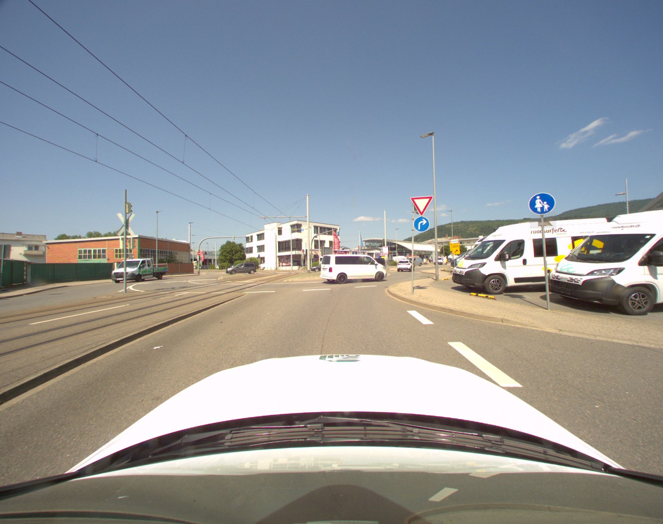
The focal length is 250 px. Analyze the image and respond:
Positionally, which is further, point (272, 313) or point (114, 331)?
point (272, 313)

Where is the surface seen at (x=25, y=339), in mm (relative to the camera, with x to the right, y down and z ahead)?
(-6055, 1530, 4843)

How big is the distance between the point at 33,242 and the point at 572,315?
9490 cm

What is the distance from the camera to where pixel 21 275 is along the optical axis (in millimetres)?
20129

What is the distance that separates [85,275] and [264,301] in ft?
94.0

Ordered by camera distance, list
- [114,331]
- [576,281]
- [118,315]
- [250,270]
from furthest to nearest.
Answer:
[250,270]
[118,315]
[576,281]
[114,331]

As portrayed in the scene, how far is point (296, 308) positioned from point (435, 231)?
10.8m

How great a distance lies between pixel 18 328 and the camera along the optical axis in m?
5.81

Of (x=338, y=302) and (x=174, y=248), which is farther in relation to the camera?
(x=174, y=248)

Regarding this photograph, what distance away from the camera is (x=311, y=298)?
33.7 ft

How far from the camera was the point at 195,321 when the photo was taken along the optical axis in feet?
22.0

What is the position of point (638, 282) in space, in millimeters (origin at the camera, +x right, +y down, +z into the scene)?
(7500, 547, 6152)

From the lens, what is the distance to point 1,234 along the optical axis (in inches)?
2329

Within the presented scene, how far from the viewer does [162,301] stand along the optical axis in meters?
10.2

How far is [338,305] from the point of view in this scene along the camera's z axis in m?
8.51

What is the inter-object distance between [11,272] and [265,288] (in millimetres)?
20430

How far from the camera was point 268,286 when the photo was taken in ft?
54.8

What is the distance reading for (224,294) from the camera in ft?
39.3

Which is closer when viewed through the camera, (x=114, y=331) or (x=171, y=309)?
(x=114, y=331)

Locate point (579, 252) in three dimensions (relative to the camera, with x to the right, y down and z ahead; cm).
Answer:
(785, -25, 799)

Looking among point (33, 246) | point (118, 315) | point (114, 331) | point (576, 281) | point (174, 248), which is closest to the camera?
point (114, 331)

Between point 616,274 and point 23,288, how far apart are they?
32819 millimetres

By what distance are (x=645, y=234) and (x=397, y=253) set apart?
55.9m
